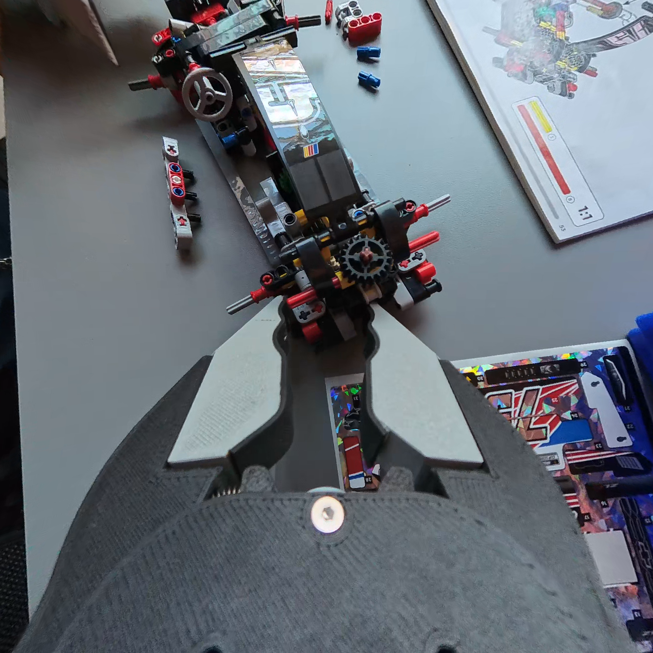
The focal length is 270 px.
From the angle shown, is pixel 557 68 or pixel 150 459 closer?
pixel 150 459

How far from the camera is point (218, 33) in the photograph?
0.139m

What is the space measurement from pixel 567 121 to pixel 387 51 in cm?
12.4

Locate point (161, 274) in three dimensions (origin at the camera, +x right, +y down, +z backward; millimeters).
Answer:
(-103, -33, -171)

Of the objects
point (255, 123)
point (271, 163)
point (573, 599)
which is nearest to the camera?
point (573, 599)

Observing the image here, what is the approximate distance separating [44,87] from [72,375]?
219mm

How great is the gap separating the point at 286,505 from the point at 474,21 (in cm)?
28.8

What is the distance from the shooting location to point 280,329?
0.108 meters

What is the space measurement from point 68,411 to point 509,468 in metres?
0.215

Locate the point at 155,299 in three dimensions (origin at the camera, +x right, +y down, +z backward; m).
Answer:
(-0.105, -0.017, -0.168)

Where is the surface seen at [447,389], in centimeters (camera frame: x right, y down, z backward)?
(3.6, 1.9, -8.1)

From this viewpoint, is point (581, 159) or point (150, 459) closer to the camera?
point (150, 459)

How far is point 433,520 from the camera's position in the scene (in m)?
0.049

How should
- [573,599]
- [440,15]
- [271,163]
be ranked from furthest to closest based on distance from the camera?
[440,15], [271,163], [573,599]

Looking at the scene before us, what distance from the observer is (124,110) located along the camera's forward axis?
0.640ft

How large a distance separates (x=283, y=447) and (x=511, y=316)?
143 millimetres

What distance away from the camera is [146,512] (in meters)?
0.053

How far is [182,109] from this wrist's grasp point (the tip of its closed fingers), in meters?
0.175

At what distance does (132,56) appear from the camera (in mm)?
203

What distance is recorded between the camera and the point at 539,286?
153 millimetres

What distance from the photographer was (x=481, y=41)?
179mm

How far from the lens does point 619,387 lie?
0.460ft

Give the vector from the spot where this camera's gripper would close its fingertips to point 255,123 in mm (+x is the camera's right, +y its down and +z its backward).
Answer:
(-41, -106, -10)

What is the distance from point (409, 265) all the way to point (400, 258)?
0.019 m

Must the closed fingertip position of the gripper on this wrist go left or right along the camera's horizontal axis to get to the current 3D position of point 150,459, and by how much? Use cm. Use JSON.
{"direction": "left", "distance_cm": 4.0}

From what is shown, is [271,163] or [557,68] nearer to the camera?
[271,163]

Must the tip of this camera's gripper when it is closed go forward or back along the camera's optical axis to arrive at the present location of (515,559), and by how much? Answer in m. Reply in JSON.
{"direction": "back", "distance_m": 0.108}
